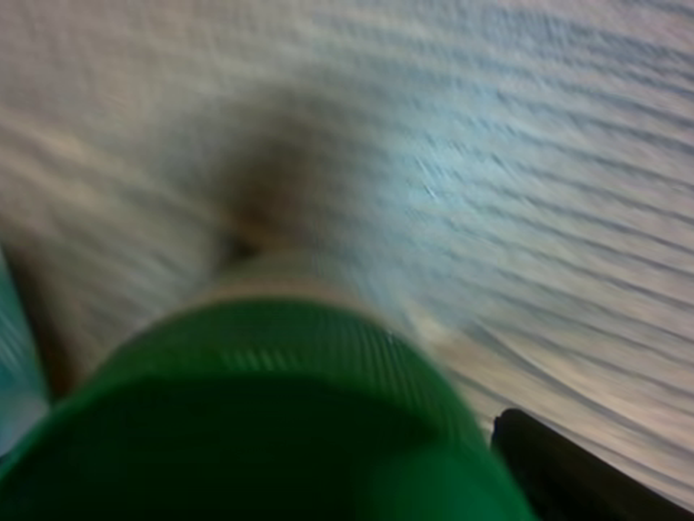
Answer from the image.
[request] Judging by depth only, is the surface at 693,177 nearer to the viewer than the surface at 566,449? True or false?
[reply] false
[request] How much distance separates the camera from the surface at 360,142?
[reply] 123 millimeters
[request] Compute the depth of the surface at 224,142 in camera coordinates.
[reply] 121 millimeters
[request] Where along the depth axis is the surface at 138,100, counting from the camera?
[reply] 119 millimeters
